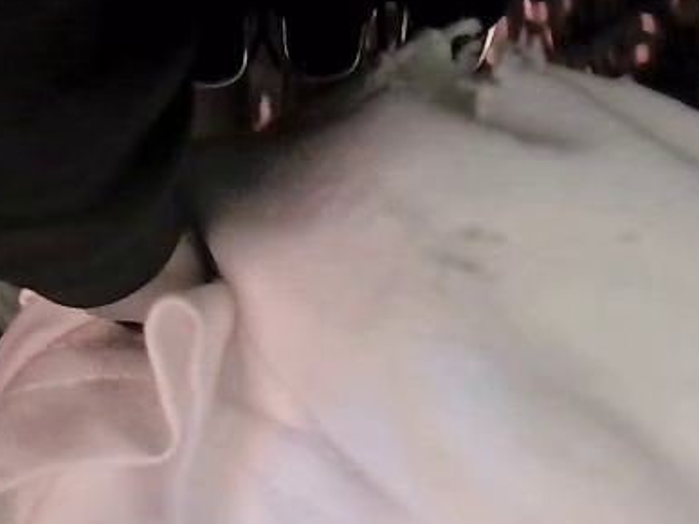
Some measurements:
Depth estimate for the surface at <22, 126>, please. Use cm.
5.9 centimeters.
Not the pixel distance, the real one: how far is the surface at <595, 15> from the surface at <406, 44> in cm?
5.8 centimeters.
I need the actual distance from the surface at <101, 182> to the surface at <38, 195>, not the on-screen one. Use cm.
0.8 centimeters.
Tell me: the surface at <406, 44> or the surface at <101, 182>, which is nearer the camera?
The surface at <101, 182>.
